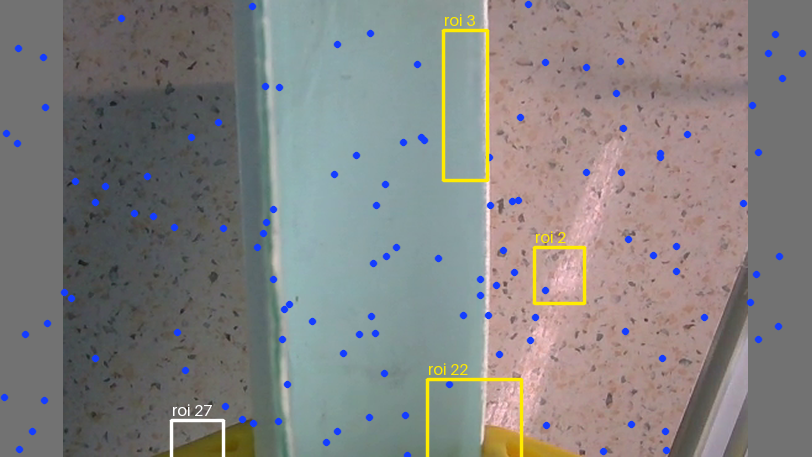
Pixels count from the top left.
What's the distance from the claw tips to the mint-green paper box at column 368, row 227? about 47 mm
